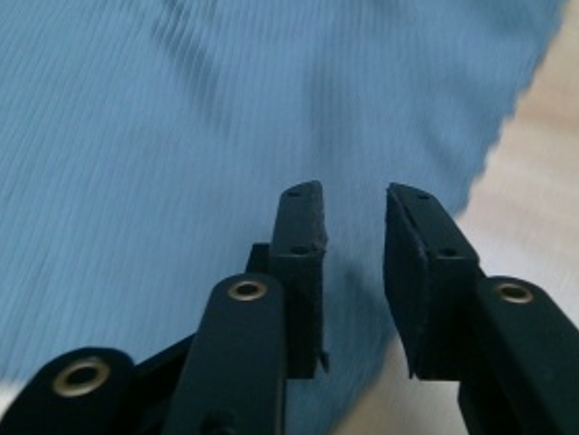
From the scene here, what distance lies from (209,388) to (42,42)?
158 millimetres

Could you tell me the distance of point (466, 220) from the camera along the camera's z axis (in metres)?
0.127

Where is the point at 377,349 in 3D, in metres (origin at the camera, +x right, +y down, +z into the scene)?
(0.022, 0.033, 0.113)

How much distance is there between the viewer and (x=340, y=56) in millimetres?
156

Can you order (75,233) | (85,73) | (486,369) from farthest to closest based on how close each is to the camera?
1. (85,73)
2. (75,233)
3. (486,369)

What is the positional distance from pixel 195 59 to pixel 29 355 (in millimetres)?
103

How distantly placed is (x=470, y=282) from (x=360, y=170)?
0.228ft

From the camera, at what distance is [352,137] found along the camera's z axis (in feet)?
0.462

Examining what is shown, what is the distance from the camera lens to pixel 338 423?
10.6 centimetres

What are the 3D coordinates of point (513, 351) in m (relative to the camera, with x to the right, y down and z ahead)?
(0.029, 0.017, 0.056)

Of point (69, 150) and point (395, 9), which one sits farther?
point (395, 9)

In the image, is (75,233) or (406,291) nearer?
(406,291)

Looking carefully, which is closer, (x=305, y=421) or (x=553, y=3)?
(x=305, y=421)

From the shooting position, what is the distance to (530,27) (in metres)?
0.159

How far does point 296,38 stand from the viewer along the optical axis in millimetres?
160

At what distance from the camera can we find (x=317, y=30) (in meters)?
0.161

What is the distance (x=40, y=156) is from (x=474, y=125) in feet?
0.449

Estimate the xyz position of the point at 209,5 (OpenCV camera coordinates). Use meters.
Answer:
(-0.030, -0.080, 0.169)

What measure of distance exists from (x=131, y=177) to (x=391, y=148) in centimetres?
8.0

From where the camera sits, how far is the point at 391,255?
9.1cm

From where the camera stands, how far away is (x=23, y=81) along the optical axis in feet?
0.510

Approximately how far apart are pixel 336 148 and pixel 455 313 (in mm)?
78

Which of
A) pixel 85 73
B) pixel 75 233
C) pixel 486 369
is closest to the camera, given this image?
pixel 486 369
